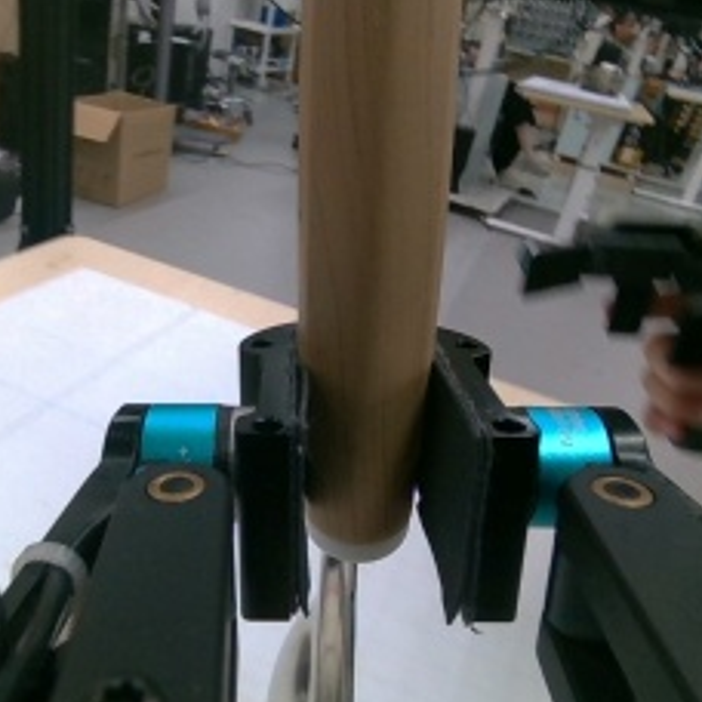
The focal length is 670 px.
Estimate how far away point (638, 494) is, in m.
0.072
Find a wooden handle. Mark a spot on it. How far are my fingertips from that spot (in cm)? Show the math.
Where the fingertips would meet: pixel (349, 394), depth ≈ 11.4 cm
Wooden handle: pixel (380, 26), depth ≈ 7.7 cm
Ahead = object depth - fingertip depth = 7.7 - 11.4 = -3.7 cm
Right of the fingertips ≈ 0.1 cm
Down from the fingertips ≈ -4.5 cm
Distance = √(ahead² + right² + down²) = √((-3.7)² + 0.1² + (-4.5)²) = 5.8 cm
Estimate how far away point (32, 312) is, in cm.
55.5
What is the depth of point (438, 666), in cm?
32.6
